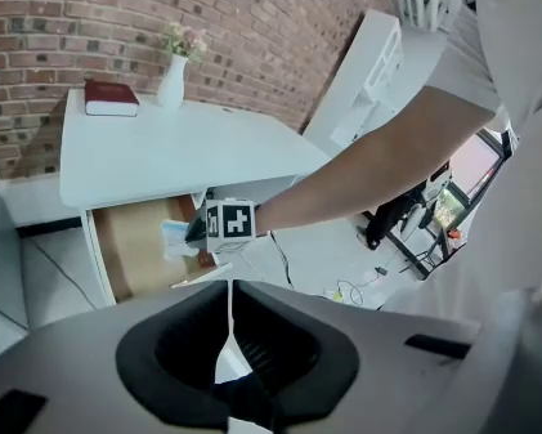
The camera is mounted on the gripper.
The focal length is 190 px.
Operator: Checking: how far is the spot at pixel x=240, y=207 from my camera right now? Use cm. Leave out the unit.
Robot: 31
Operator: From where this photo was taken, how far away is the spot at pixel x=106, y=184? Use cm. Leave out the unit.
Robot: 27
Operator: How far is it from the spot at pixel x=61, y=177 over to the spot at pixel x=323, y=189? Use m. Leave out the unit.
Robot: 0.45
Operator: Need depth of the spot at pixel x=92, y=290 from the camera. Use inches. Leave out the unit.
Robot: 27
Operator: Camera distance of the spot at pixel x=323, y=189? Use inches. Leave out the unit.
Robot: 11
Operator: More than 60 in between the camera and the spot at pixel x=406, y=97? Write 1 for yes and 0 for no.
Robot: 1
